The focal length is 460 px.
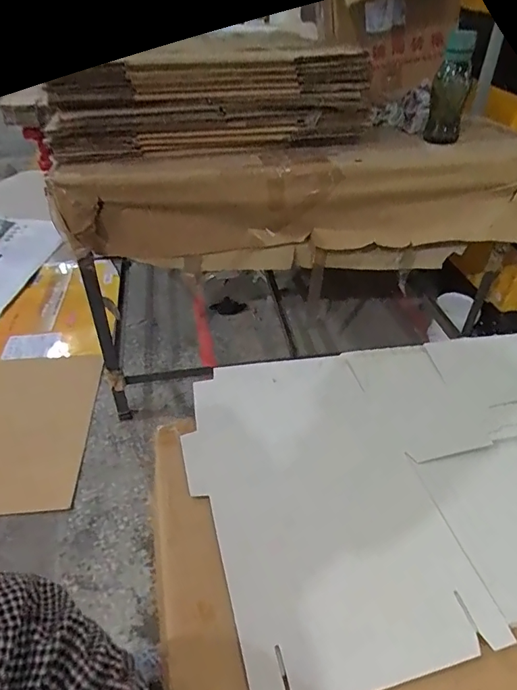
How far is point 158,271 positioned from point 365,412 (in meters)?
1.59

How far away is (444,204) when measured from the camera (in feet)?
3.99

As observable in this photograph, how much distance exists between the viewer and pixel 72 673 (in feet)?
0.92

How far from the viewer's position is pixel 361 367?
2.086 ft

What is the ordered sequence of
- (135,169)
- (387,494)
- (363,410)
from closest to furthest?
(387,494), (363,410), (135,169)

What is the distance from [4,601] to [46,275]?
2.42 meters

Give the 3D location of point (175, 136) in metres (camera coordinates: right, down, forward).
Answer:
(-0.232, -0.587, 1.297)

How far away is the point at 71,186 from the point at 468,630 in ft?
3.84

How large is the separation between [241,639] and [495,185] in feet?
4.00

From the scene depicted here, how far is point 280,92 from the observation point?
1140 millimetres

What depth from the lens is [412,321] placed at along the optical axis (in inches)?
83.76

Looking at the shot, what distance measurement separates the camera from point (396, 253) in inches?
50.52

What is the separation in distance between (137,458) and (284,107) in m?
1.12

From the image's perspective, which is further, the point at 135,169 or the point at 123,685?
the point at 135,169

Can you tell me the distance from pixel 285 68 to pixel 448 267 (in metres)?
1.18

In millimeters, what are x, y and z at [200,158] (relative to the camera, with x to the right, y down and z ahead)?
(-152, -485, 1198)

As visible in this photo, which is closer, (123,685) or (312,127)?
(123,685)

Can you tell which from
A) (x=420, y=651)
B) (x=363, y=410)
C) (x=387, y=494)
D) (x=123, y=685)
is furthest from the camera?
(x=363, y=410)

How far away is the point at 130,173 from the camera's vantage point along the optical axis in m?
1.10

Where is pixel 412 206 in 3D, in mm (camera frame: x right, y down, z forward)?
(404, -362, 1209)

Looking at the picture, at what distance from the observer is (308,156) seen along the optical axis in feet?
3.83

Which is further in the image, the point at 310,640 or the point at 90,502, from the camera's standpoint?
the point at 90,502

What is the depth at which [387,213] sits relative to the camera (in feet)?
3.94
